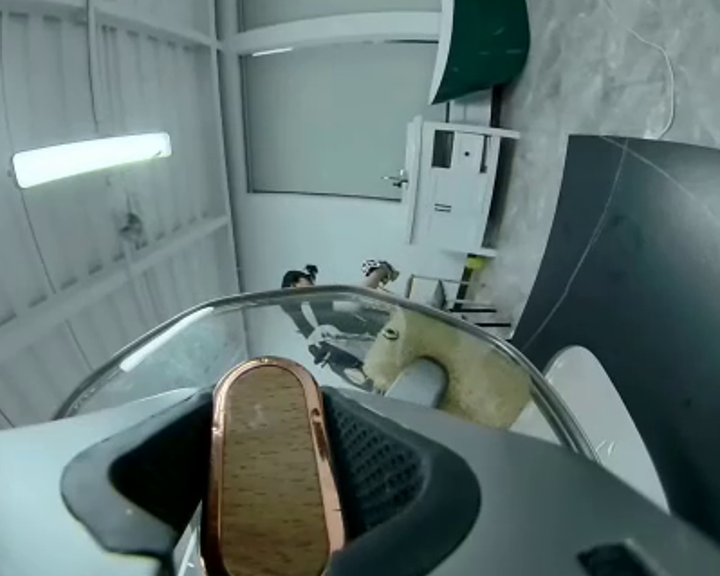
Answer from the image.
- Please determine how far apart the spot at pixel [177, 282] and the spot at pixel [219, 141] are.
A) 5.2 ft B) 9.4 ft
- A
- Work out how far the spot at pixel [177, 282] is from the camera's viewpoint.
A) 12.7 ft B) 7.7 ft C) 4.7 ft
- B
- Which sits further from the lens, the spot at pixel [53, 226] or the spot at pixel [204, 76]?
A) the spot at pixel [53, 226] B) the spot at pixel [204, 76]
- B
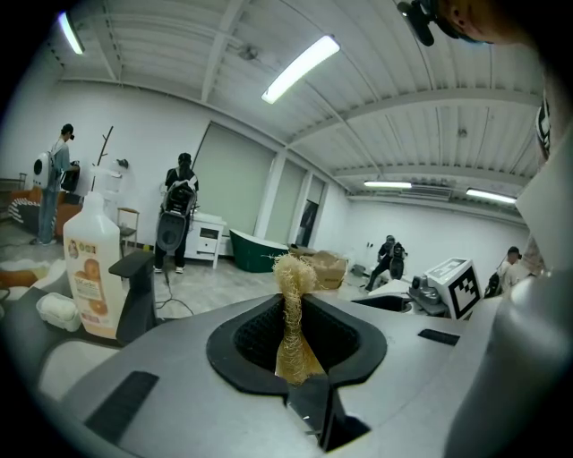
- Please determine how far apart the spot at pixel [387, 195] and the spot at pixel [262, 251] are.
A) 3.3 ft B) 6.5 ft C) 13.0 ft
- C
- Work out how far the spot at pixel [262, 251] is from the camera's viewpoint.
A) 3.5 ft B) 7.6 ft
- B
- Which sits further from the lens, the spot at pixel [387, 195] or the spot at pixel [345, 132]?
A) the spot at pixel [387, 195] B) the spot at pixel [345, 132]
- A
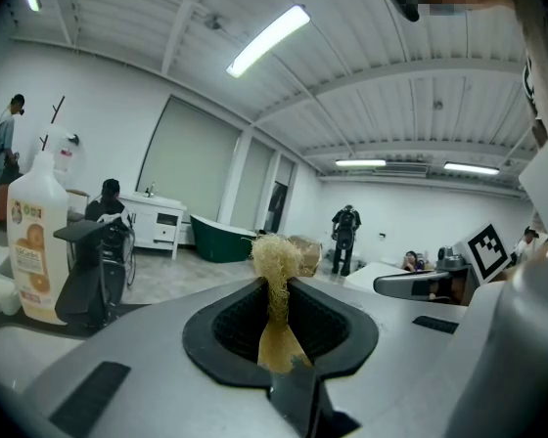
- Please determine how far apart the spot at pixel [297, 178] and the spot at pixel [214, 122] are.
A) 1.6 ft B) 8.4 ft C) 2.7 ft D) 4.8 ft
- B
- Work out how far the spot at pixel [396, 210] is from the camera's viewpoint.
A) 10.9 ft B) 5.0 ft
- A
- Which sits further from the lens, the spot at pixel [218, 73] or the spot at pixel [214, 122]?
A) the spot at pixel [214, 122] B) the spot at pixel [218, 73]
- A
